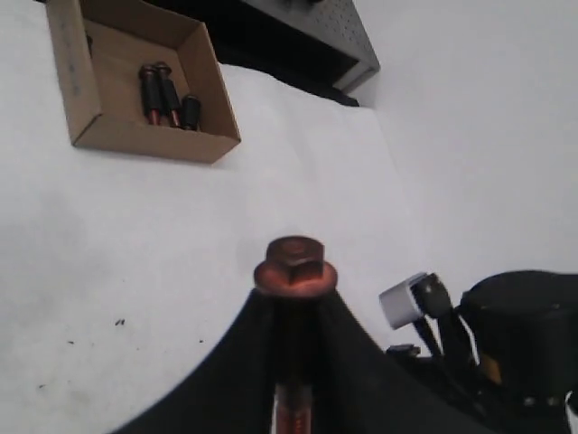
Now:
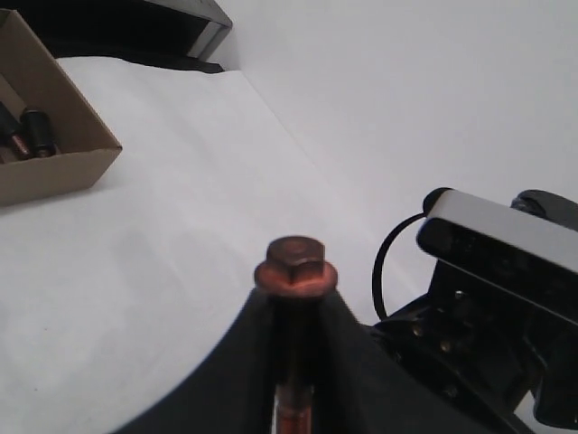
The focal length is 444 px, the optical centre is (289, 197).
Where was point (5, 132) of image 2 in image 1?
[169, 106]
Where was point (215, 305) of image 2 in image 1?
hidden
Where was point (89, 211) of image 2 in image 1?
[203, 179]
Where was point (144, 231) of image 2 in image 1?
[236, 208]
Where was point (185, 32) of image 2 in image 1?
[336, 66]
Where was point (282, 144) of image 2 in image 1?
[387, 182]
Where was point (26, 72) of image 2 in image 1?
[197, 69]
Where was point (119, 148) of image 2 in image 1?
[238, 140]
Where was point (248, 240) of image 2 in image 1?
hidden
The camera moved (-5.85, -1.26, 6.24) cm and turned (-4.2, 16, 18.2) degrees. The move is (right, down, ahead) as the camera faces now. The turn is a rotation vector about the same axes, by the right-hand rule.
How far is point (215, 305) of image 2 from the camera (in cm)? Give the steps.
In image 1: hidden, so can't triangulate
Depth ≈ 38.8 cm
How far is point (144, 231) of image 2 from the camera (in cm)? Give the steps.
In image 1: (236, 208)
Lens distortion: small
Without the rotation = (236, 208) rotated by (4.2, -16, -18.2) degrees = (106, 213)
Shift in x = 106 - 144 = -38 px
Pixels from centre = 106 - 289 = -183 px
Depth = (focal length * move right - pixels from centre * move ahead) / shift = (444 * (-5.85) - (-183) * 6.24) / (-38) = (-2597.4 - (-1141.92)) / (-38) = -1455.48 / (-38) = 38.3 cm
